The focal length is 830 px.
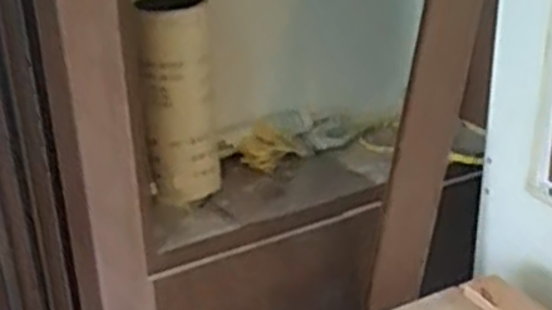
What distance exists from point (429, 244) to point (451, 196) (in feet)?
0.362

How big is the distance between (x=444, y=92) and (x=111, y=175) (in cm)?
60.2

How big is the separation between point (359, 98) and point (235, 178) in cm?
42.6

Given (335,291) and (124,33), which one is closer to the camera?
(124,33)

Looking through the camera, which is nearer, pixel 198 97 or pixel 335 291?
pixel 198 97

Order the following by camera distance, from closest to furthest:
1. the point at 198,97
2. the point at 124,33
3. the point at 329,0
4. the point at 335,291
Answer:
1. the point at 124,33
2. the point at 198,97
3. the point at 335,291
4. the point at 329,0

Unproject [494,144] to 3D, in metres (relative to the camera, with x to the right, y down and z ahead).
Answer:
(0.329, -0.014, 1.284)

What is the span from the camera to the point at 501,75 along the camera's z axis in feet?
4.105

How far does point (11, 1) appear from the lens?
1.486 meters

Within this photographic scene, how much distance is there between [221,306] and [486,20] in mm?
593

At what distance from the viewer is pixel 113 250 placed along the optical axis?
152.3 centimetres

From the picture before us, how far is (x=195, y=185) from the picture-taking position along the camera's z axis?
1356 millimetres

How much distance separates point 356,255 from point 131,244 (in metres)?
0.401

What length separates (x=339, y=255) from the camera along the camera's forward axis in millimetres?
1418

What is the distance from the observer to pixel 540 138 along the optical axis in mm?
1182

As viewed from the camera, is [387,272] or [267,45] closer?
[387,272]

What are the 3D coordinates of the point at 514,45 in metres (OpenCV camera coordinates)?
(0.345, -0.157, 1.245)

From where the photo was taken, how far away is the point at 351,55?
1723mm

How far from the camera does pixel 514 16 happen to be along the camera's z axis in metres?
1.236

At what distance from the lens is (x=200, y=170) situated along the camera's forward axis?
53.32 inches

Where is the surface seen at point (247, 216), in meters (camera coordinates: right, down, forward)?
(-0.045, 0.098, 1.321)

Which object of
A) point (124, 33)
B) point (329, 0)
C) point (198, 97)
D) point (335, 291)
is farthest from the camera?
point (329, 0)

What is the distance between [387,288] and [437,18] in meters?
0.401
